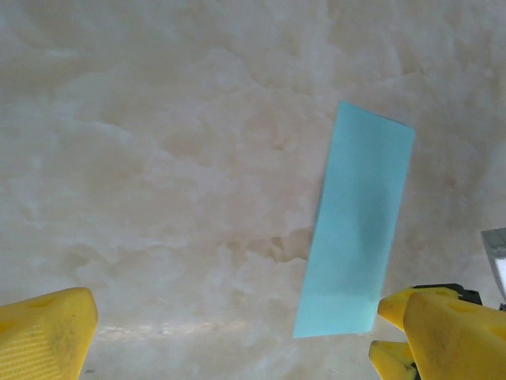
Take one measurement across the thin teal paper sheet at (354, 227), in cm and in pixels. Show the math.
Actual span ≈ 19.6 cm
Edge pixels: (333, 333), (377, 116)
Span in pixels = √((377 - 333)² + (333 - 116)²) = 221 px
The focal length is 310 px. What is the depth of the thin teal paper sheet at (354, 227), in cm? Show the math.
Depth = focal length × actual span / span in pixels = 310 × 19.6 / 221 = 27.5 cm
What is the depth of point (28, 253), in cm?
15.9
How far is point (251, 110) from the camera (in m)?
0.210
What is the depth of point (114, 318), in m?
0.184
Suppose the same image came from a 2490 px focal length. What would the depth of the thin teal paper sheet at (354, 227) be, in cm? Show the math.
Depth = focal length × actual span / span in pixels = 2490 × 19.6 / 221 = 220.8 cm
